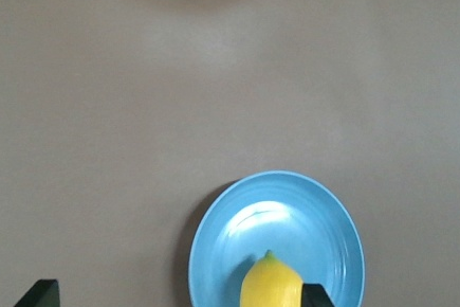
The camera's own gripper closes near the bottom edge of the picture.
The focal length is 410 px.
The gripper's remaining advance to be level with the lemon is 19 centimetres.
Horizontally, the lemon is offset from the gripper to the right.
From the fingertips, the distance to the blue plate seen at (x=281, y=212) comes to 29 centimetres.
